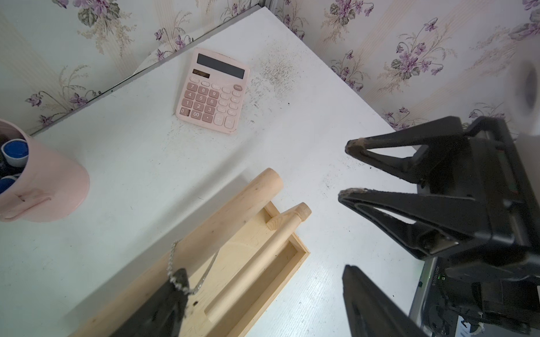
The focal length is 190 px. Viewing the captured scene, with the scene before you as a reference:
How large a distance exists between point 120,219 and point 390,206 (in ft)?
1.196

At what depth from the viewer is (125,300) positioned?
3.65 inches

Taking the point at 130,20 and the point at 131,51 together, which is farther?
the point at 131,51

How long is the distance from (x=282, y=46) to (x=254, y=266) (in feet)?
1.701

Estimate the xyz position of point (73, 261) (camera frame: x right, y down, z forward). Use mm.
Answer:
(-278, 124, 275)

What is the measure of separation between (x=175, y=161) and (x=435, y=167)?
366 millimetres

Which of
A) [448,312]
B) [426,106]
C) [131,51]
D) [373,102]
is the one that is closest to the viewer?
[131,51]

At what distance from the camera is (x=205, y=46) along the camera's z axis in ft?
1.486

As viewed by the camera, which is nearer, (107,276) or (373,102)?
(107,276)

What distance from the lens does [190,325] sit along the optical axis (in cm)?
28.9

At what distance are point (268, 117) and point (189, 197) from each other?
231mm

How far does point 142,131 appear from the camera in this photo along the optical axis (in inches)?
13.92

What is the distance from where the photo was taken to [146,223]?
314mm

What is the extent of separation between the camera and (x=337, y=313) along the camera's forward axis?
35.7 cm

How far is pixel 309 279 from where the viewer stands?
1.185 feet

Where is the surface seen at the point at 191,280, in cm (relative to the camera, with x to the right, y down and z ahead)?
(-12.3, 16.4, 30.7)

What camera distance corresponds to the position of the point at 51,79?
0.984 feet

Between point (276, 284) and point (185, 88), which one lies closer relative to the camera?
point (276, 284)

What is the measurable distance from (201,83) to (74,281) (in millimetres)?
357

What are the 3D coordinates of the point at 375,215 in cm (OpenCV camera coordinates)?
(8.4, 3.5, 15.5)

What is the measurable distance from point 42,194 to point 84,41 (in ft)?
0.758

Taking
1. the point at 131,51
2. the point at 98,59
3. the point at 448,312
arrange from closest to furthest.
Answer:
the point at 98,59, the point at 131,51, the point at 448,312

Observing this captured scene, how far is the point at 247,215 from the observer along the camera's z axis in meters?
0.120
